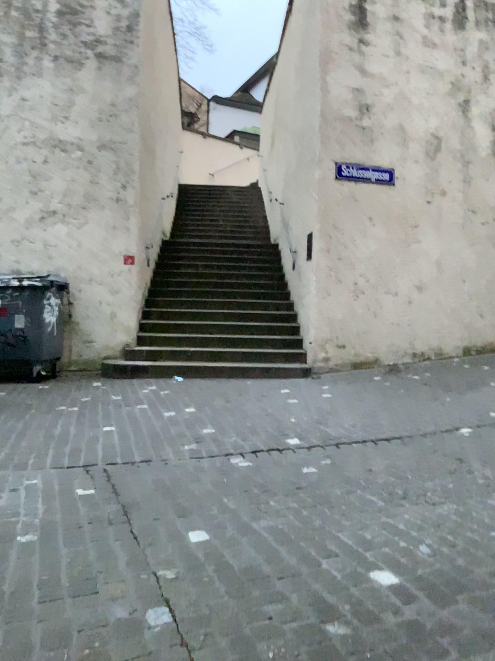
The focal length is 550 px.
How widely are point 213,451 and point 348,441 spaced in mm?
1135

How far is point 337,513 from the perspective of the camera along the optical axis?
2832 mm

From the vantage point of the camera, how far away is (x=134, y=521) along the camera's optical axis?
2668mm

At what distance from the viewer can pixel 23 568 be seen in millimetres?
2152

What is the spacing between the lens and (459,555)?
2340mm

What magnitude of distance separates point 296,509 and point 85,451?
1806mm

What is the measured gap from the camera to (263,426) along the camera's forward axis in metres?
4.96

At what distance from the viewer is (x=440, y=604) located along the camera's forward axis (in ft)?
6.40

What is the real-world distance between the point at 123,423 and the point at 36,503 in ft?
6.48

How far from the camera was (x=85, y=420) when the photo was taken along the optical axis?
4934 millimetres

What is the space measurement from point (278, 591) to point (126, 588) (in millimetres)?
554

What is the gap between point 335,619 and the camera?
1831mm

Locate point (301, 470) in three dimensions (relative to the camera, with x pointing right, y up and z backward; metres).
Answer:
(0.37, -0.98, -3.69)

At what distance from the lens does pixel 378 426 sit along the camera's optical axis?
4.96m

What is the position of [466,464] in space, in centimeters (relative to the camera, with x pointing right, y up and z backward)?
(150, -96, -375)

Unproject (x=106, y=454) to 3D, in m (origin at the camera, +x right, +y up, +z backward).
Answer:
(-1.01, -0.94, -3.95)

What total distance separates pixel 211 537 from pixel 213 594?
0.52m
